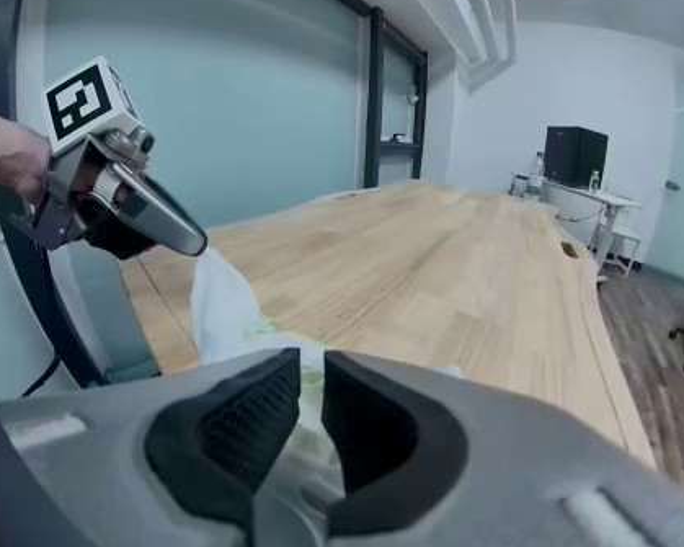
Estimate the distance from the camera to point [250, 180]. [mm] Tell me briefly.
Maybe 951 millimeters.
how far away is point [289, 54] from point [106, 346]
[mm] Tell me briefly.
Roughly 1453 millimeters.
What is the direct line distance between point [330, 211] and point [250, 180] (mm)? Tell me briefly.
Somewhere around 507 millimeters.
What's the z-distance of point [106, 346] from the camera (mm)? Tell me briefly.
Around 690 millimeters.
